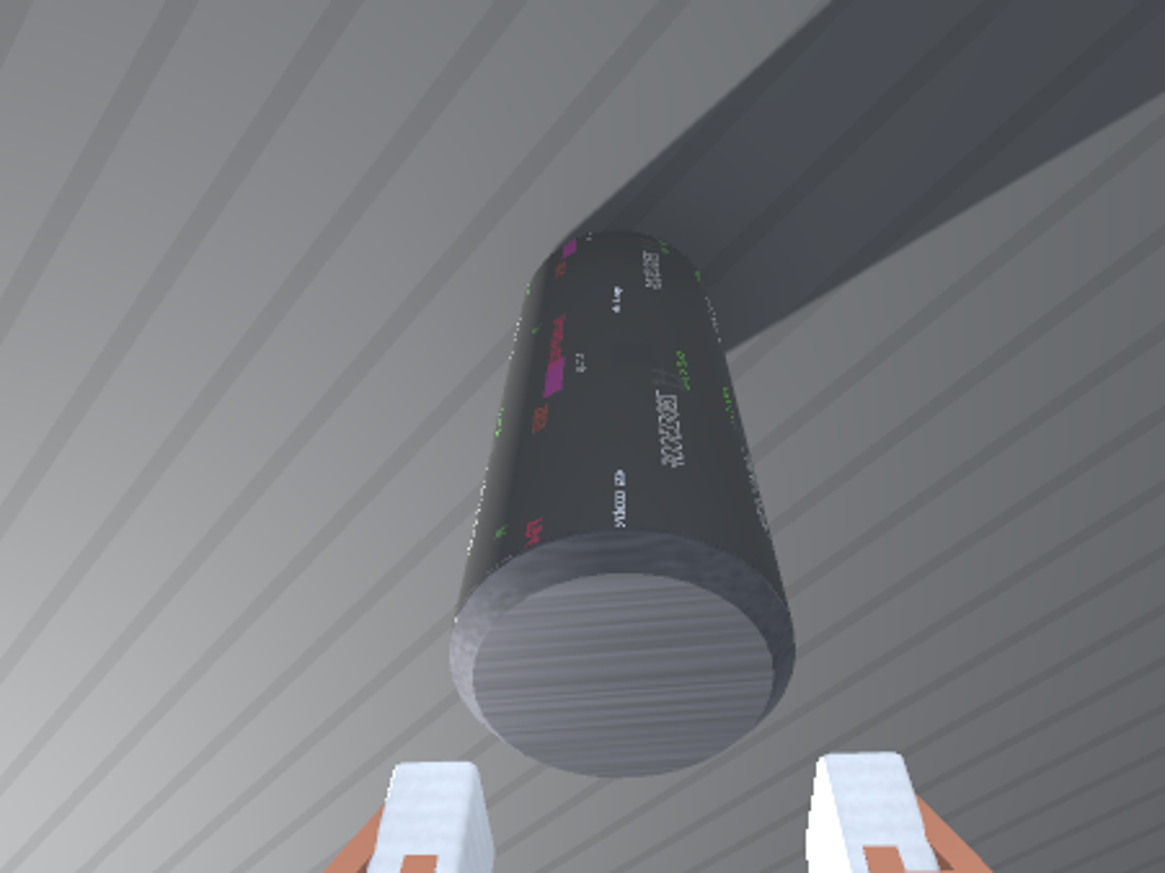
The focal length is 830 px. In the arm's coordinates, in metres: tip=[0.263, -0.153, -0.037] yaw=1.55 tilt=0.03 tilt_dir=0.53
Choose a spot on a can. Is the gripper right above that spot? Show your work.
Can: pixel (621, 528)
Spot straight below the gripper: (640, 618)
Error right in the picture ≈ -0.002 m
Error up in the picture ≈ 0.013 m
Picture right, in the arm's axes = (cos(yaw), sin(yaw)) = (cos(1.55), sin(1.55)) = (0.021, 1.000)
Picture up, in the arm's axes = (-sin(yaw), cos(yaw)) = (-1.000, 0.021)
Move = error right × picture right + error up × picture up = -0.002 × (0.021, 1.000) + 0.013 × (-1.000, 0.021) = (-0.013, -0.002) m
Goal = tip + move = (0.263, -0.153) + (-0.013, -0.002) = (0.250, -0.155) m
Length of the move = √((-0.013)² + (-0.002)²) = 0.013 m
Lined up (within 0.02 m)? 0.013 < 0.02, so yes
